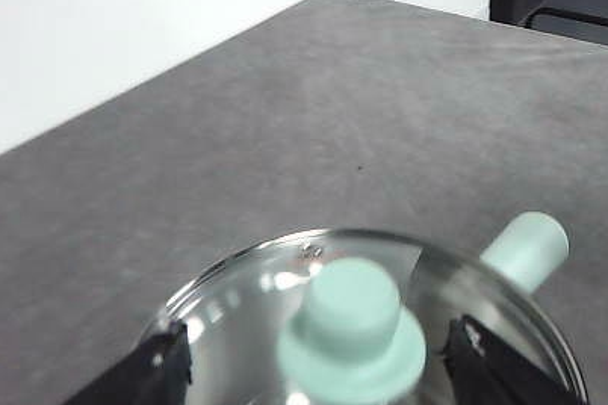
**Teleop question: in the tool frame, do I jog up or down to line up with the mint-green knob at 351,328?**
down

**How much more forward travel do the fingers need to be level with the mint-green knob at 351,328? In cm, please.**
7.8 cm

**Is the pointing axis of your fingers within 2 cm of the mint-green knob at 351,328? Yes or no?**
no

